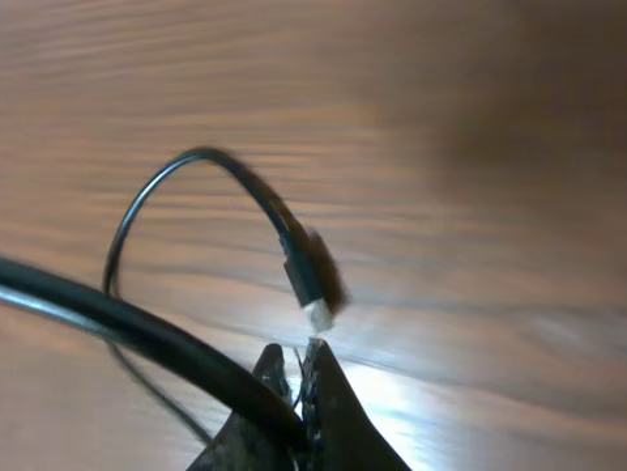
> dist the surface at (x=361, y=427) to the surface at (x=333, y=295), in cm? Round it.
12 cm.
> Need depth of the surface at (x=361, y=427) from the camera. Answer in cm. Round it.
6 cm.
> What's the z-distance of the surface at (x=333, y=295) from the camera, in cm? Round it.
18 cm.
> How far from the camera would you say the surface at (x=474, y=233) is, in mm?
167 mm.
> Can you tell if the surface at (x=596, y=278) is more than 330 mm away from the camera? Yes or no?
No.
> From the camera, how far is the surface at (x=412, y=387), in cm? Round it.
18 cm.
